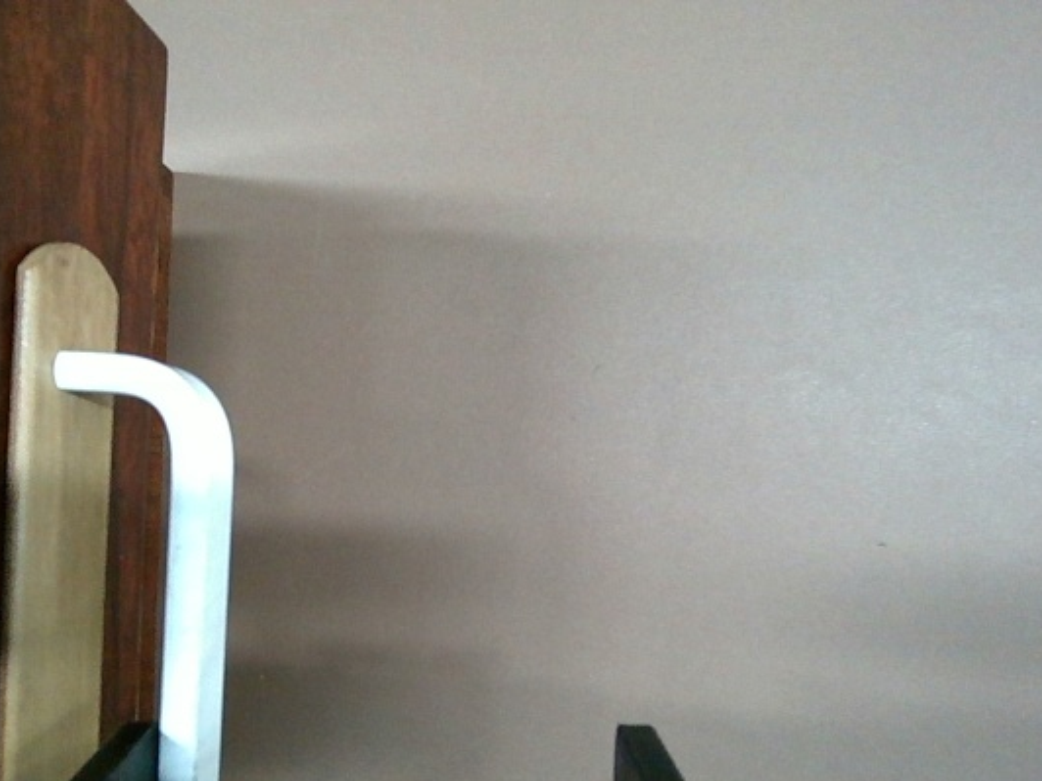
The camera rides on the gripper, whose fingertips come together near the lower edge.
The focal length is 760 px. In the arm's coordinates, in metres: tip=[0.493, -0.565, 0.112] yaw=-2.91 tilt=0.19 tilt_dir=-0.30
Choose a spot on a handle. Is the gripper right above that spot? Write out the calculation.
Handle: pixel (200, 435)
Spot straight below the gripper: (465, 645)
Error right in the image: about -0.028 m
Error up in the image: about 0.070 m
Image right, in the arm's axes = (cos(yaw), sin(yaw)) = (cos(-2.91), sin(-2.91)) = (-0.973, -0.230)
Image up, in the arm's axes = (-sin(yaw), cos(yaw)) = (0.230, -0.973)
Move = error right * image right + error up * image up = -0.028 * (-0.973, -0.230) + 0.070 * (0.230, -0.973) = (0.043, -0.062) m
Goal = tip + move = (0.493, -0.565) + (0.043, -0.062) = (0.536, -0.627) m
Distance to move = sqrt(0.043^2 + (-0.062)^2) = 0.075 m
Lined up (within 0.02 m)? 0.075 >= 0.02, so no
